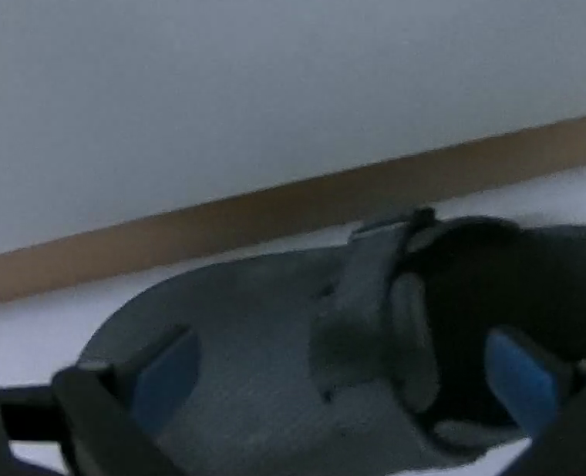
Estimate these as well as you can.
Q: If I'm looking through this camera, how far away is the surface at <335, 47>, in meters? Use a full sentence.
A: Looking through the camera, the surface at <335, 47> is about 0.147 m away.
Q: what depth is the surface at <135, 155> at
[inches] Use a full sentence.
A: In this image, the depth of the surface at <135, 155> is roughly 6.9 in.
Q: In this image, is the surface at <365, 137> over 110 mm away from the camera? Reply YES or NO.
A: YES
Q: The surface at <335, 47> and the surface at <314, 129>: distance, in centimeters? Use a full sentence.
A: The vector from the surface at <335, 47> to the surface at <314, 129> has a length of 4.0 cm.
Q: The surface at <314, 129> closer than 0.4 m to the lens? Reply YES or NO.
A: YES
